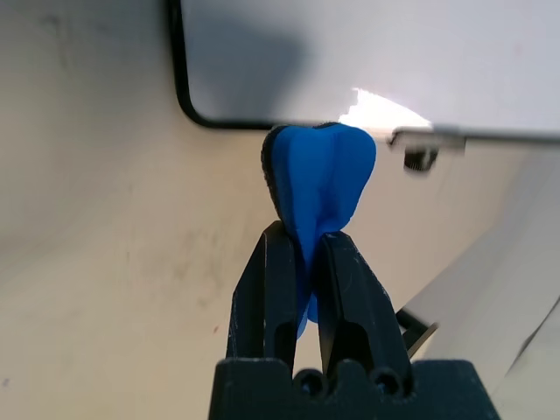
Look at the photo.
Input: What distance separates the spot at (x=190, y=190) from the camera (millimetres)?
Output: 196 mm
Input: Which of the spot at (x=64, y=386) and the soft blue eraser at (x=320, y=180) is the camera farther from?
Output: the spot at (x=64, y=386)
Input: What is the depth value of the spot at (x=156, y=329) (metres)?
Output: 0.226 m
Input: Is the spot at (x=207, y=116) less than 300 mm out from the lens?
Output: yes
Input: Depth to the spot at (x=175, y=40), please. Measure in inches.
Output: 5.9 in
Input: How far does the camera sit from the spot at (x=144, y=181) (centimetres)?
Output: 17.2 cm
